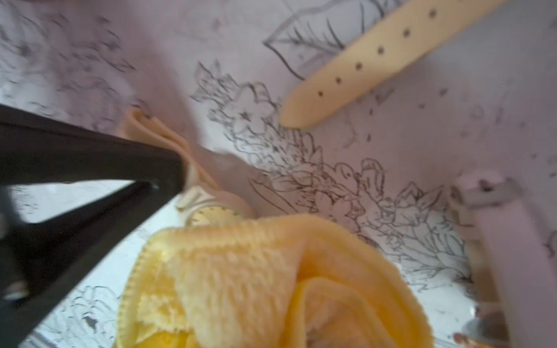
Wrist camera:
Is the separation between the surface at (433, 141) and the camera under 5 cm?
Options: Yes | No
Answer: No
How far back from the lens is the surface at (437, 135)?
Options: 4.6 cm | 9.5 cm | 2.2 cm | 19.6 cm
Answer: 9.5 cm
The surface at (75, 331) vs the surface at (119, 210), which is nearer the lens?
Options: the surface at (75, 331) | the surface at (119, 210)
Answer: the surface at (119, 210)
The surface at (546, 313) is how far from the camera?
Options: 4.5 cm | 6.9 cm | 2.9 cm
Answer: 6.9 cm
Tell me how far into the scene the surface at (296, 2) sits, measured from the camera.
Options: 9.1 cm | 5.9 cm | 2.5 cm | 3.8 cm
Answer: 9.1 cm
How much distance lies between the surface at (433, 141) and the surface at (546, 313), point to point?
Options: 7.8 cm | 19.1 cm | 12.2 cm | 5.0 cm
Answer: 5.0 cm
